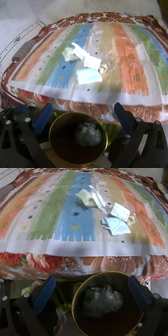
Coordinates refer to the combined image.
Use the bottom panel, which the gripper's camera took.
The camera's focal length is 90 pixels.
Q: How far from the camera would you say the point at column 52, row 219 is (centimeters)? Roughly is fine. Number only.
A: 28
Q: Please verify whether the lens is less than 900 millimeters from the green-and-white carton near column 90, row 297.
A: Yes
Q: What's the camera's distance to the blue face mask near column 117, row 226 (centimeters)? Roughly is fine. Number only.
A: 26
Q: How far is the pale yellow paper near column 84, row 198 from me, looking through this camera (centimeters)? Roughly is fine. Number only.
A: 27
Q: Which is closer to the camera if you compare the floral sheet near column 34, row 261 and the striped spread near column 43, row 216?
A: floral sheet
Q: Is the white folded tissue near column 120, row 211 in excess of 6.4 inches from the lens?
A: Yes
